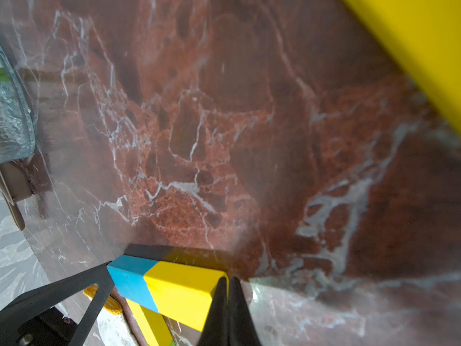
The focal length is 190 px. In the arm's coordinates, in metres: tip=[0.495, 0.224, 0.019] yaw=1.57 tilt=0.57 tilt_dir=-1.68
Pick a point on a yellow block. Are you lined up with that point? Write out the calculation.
Yellow block: at (182, 286)
Going straight down, the gripper lands at: (235, 274)
Offset right in the picture ≈ -0.025 m
Offset up in the picture ≈ -0.011 m
Picture right, in the arm's axes = (cos(yaw), sin(yaw)) = (cos(1.57), sin(1.57)) = (0.001, 1.000)
Picture up, in the arm's axes = (-sin(yaw), cos(yaw)) = (-1.000, 0.001)
Move = offset right · picture right + offset up · picture up = -0.025 · (0.001, 1.000) + (-0.011) · (-1.000, 0.001) = (0.011, -0.025) m
Target = tip + move = (0.495, 0.224) + (0.011, -0.025) = (0.506, 0.199) m
Length of the move = √(0.011² + (-0.025)²) = 0.027 m
Lined up (within 0.02 m)? 0.027 ≥ 0.02, so no
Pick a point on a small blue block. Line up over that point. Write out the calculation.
Small blue block: at (128, 268)
Going straight down, the gripper lands at: (235, 274)
Offset right in the picture ≈ -0.084 m
Offset up in the picture ≈ -0.034 m, after correcting for the viewing angle (in raw pixels, the point is above the landing spot)
Picture right, in the arm's axes = (cos(yaw), sin(yaw)) = (cos(1.57), sin(1.57)) = (0.001, 1.000)
Picture up, in the arm's axes = (-sin(yaw), cos(yaw)) = (-1.000, 0.001)
Move = offset right · picture right + offset up · picture up = -0.084 · (0.001, 1.000) + (-0.034) · (-1.000, 0.001) = (0.034, -0.084) m
Target = tip + move = (0.495, 0.224) + (0.034, -0.084) = (0.529, 0.140) m
Length of the move = √(0.034² + (-0.084)²) = 0.091 m
Lined up before moving (within 0.02 m)? 0.091 ≥ 0.02, so no
